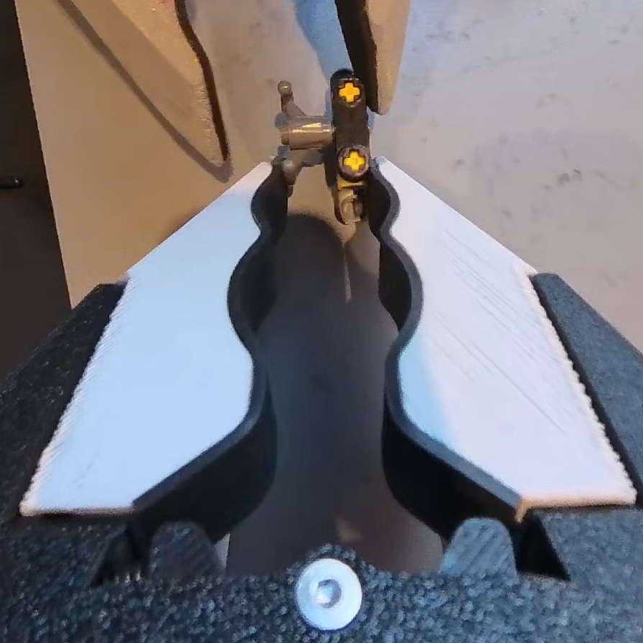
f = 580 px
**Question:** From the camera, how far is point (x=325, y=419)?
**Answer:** approximately 148 millimeters

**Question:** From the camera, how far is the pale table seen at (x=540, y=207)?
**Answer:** approximately 152 millimeters

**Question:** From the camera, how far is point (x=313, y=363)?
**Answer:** approximately 149 millimeters

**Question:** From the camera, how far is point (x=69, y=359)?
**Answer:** approximately 83 millimeters

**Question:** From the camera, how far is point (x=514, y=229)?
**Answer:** approximately 152 millimeters

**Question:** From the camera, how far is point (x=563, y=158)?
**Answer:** approximately 153 millimeters

